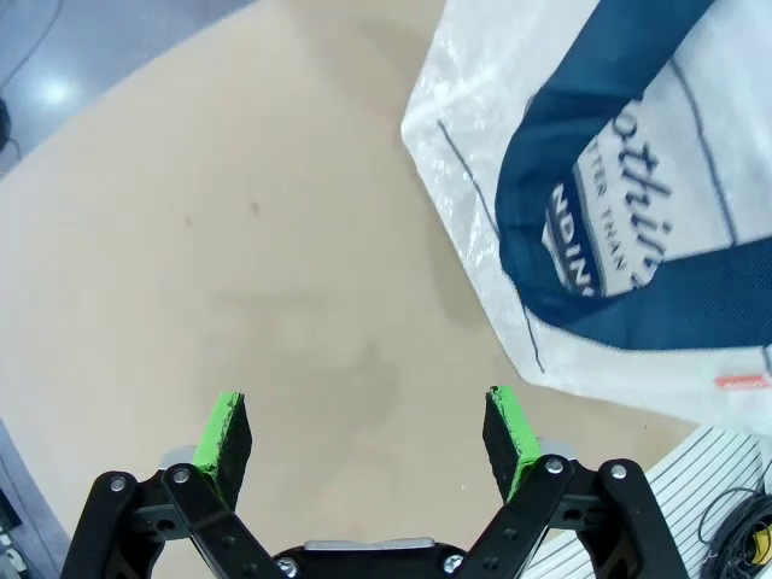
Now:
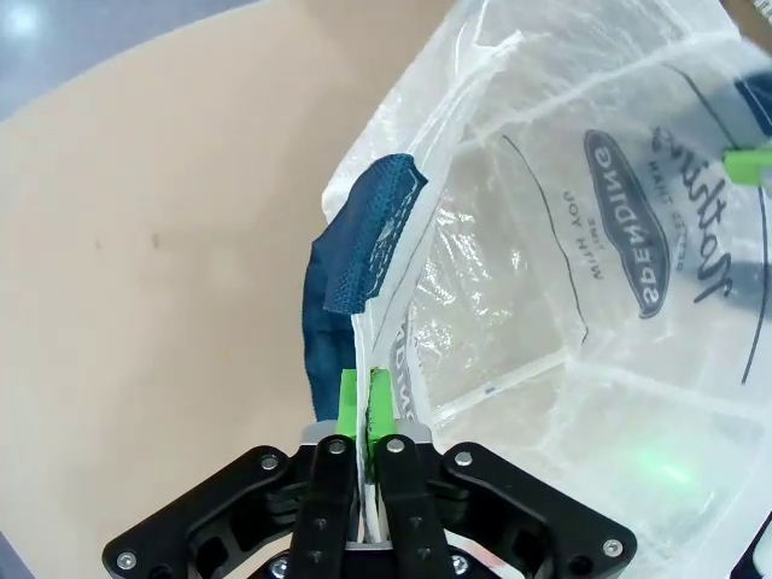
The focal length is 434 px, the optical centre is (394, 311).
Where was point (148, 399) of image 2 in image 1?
[250, 377]
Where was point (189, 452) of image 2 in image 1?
[300, 430]
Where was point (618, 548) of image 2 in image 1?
on the gripper
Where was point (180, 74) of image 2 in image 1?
[244, 54]
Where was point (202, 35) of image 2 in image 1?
[258, 19]
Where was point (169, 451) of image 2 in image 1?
[277, 432]
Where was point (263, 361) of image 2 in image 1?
[373, 316]
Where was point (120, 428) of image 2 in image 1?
hidden
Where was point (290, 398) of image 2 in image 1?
[406, 353]
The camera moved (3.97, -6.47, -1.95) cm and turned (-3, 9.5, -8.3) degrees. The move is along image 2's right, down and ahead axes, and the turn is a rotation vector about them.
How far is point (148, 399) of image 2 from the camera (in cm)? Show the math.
Match in image 1: (250, 377)
Lens distortion: too large to triangulate
Estimated depth ≈ 34.8 cm
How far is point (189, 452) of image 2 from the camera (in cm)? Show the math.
Match in image 1: (300, 430)
Lens distortion: too large to triangulate
Estimated depth ≈ 35.8 cm
